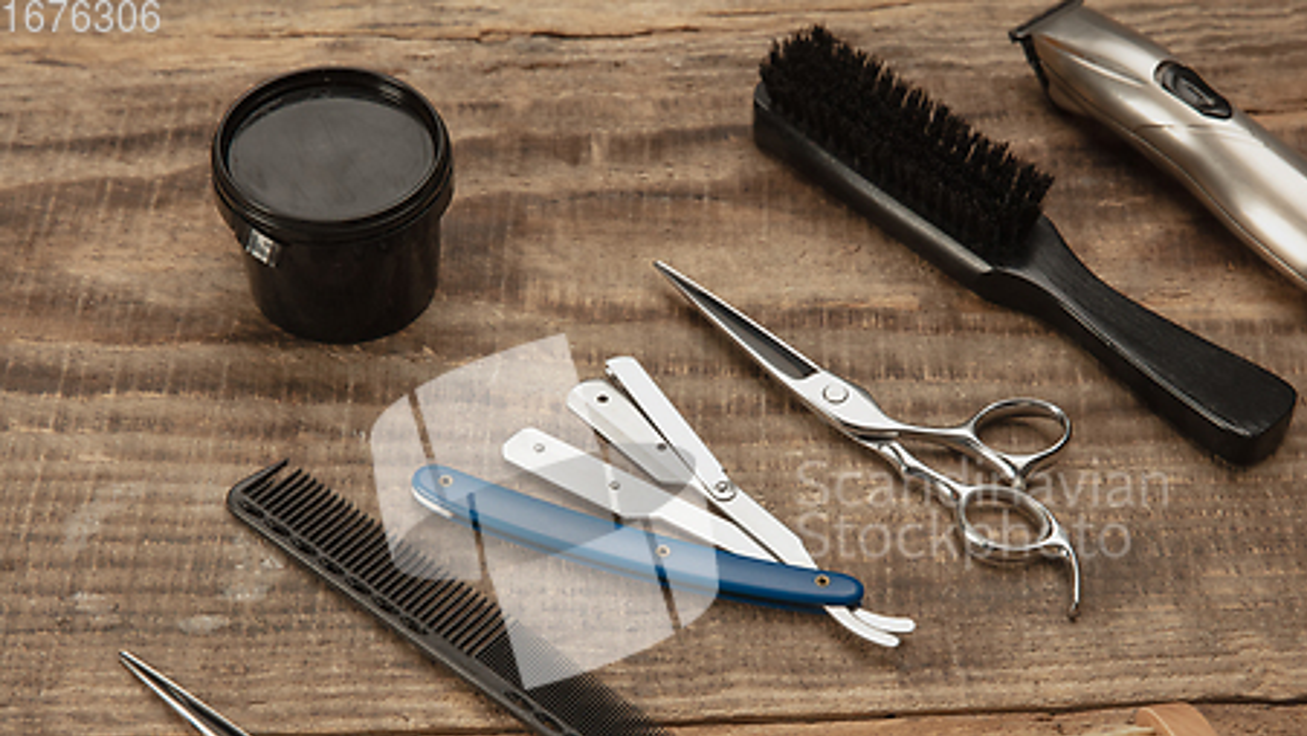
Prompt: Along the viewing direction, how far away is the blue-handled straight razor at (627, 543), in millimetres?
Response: Looks like 572 mm.

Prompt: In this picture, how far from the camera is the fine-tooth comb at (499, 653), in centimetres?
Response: It's roughly 55.5 cm from the lens.

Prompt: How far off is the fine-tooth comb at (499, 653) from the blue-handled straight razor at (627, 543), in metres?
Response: Straight line: 0.049 m.

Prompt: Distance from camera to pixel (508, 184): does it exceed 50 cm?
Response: yep

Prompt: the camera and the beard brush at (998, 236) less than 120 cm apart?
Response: yep

